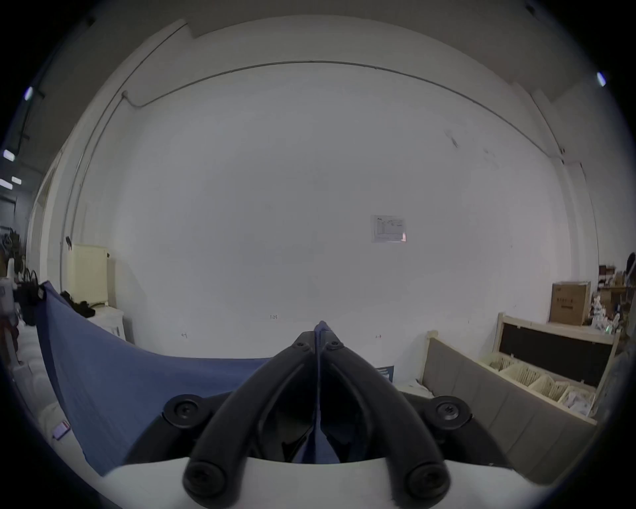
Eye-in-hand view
From where this photo was taken, how far away is the point at (462, 350)?
101.2 cm
How far is the point at (462, 350) away from the point at (457, 320)?
27.1 cm
Estimate the distance between the camera and the point at (222, 301).
101.0 cm
What's the distance from my viewpoint to the point at (193, 272)?
101.8 cm
